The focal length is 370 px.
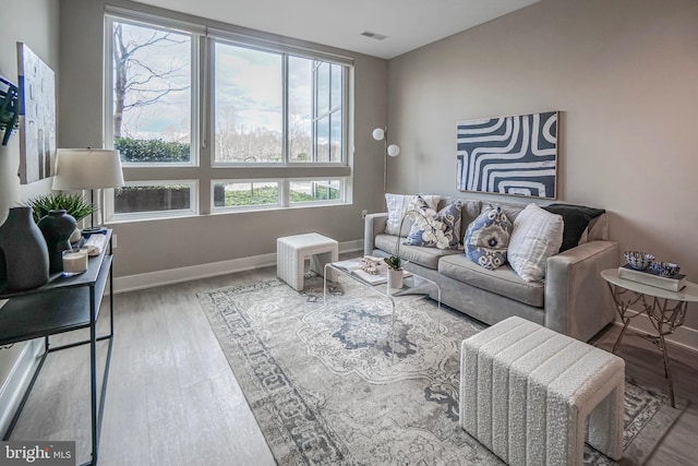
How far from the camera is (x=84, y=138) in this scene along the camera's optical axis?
334 cm

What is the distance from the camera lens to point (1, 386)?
1.80 m

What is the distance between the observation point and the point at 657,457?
1.65m

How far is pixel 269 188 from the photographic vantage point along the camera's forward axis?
4613mm

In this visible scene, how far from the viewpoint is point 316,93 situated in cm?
489

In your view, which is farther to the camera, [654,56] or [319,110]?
[319,110]

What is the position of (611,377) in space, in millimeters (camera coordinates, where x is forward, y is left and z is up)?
(1505, -1061, -582)

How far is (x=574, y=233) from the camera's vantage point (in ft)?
9.16

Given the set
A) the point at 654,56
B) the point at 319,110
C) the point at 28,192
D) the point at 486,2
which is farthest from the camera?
the point at 319,110

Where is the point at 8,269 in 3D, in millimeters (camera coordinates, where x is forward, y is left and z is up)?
(1372, 1257, -133)

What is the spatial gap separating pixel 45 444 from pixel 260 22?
391 centimetres

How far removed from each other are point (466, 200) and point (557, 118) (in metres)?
1.09

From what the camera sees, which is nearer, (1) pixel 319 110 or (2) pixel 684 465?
(2) pixel 684 465

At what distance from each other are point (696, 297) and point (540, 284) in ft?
2.59

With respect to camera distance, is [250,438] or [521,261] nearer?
[250,438]

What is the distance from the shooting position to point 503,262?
9.64ft

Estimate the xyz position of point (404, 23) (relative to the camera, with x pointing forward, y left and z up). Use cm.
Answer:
(391, -58, 220)

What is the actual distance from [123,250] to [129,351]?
148 cm

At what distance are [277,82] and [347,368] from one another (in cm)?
356

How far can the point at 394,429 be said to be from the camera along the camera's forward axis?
1797 millimetres

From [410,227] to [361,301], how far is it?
1074 millimetres

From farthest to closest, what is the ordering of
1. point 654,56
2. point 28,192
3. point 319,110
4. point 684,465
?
1. point 319,110
2. point 654,56
3. point 28,192
4. point 684,465

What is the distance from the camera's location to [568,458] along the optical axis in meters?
1.36
